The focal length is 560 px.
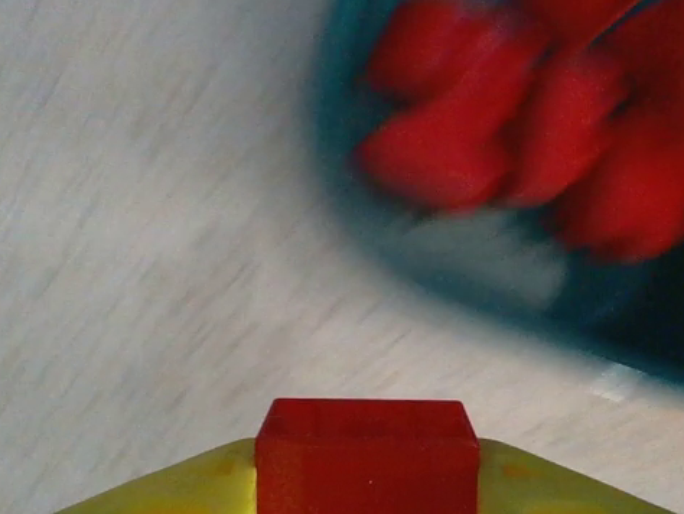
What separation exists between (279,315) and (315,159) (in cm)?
5.4

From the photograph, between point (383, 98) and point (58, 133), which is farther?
point (383, 98)

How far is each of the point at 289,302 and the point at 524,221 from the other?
0.091 metres

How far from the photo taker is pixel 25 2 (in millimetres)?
173

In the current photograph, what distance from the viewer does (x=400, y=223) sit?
19.6cm

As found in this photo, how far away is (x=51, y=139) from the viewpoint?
17.3 centimetres

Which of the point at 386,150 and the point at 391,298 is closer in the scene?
the point at 386,150

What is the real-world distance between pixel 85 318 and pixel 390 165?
0.340 feet

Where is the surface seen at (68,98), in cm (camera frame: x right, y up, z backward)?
(-8.4, 4.9, -17.5)

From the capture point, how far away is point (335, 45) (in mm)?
193

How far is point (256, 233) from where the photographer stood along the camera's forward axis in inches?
7.33

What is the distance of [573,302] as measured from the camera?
0.680 ft

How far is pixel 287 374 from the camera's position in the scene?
18.7 centimetres

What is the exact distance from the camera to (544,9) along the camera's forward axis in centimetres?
19.2

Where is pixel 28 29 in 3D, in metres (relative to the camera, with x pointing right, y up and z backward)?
(-0.095, 0.069, -0.173)

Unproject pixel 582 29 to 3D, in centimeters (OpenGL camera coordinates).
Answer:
(8.2, 7.8, -18.9)

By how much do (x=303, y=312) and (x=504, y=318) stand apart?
74 millimetres

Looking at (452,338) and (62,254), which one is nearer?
(62,254)

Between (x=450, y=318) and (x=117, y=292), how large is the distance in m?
0.112

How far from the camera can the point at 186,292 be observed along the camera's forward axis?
0.592 feet

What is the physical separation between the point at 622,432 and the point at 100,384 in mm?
192
